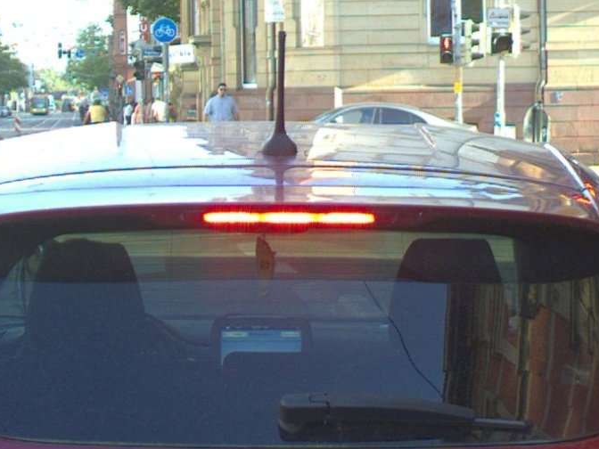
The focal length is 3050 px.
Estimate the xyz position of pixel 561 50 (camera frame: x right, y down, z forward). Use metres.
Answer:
(5.36, -3.56, 62.60)

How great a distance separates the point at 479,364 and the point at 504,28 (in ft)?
189

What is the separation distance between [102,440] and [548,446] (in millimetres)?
633

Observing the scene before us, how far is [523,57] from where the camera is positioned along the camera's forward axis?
62.7 metres

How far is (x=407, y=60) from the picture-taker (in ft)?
206

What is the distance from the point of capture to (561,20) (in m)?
62.6

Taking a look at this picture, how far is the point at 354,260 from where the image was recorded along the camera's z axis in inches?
179

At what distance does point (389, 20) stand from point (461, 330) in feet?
192

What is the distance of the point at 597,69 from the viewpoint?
62446mm

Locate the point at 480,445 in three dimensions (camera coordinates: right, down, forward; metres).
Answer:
(0.25, 0.31, 4.29)

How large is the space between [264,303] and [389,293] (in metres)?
0.21

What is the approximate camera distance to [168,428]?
4.31 m

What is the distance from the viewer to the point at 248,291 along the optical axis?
4.42 meters

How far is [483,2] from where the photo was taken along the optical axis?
2474 inches

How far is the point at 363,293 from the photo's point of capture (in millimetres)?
4377

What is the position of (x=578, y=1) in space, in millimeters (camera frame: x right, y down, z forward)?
(5722, -4530, 62423)
